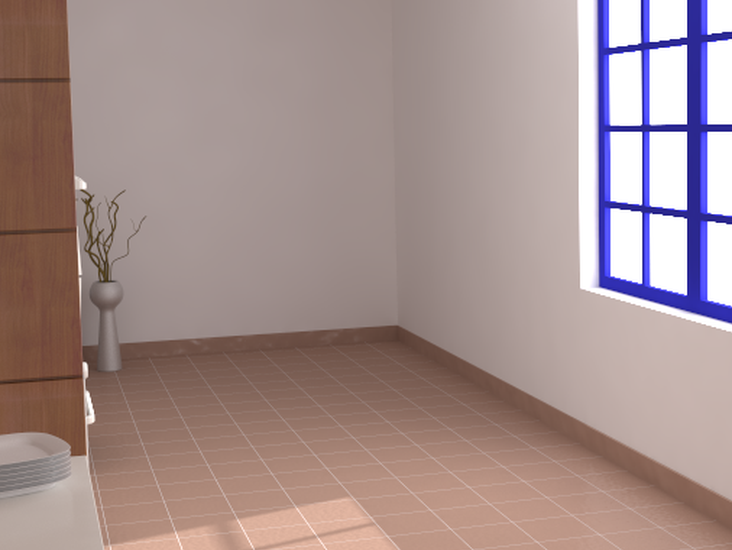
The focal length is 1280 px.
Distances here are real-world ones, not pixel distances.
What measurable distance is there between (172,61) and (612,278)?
366 centimetres

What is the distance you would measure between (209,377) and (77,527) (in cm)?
540

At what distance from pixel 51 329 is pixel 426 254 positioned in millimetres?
4669

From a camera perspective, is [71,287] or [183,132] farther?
[183,132]

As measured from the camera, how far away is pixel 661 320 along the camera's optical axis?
5.01 meters

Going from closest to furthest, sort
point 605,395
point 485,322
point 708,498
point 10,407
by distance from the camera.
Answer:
point 10,407
point 708,498
point 605,395
point 485,322

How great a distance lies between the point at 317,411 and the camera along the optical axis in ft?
21.7

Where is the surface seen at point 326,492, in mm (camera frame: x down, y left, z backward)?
(870, 158, -5167)

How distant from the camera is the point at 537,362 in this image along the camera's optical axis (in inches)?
248

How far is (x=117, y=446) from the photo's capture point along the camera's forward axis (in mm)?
6004

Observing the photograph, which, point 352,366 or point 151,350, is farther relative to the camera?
point 151,350

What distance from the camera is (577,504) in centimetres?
492

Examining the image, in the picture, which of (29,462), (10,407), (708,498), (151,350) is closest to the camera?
(29,462)

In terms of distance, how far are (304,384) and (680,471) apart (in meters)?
2.84

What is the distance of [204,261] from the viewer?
8.33 meters

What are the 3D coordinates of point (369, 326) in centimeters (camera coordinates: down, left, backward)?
(35, -3, -866)

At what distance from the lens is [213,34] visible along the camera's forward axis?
8176 mm

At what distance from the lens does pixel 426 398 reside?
684 centimetres

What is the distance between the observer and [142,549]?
4.55 m

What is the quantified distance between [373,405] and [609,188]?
1.81 metres

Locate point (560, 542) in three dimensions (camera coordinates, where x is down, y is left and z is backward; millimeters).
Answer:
(932, -680, -4487)

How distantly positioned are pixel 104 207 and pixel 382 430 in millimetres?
2860

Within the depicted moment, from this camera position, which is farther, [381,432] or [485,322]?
[485,322]
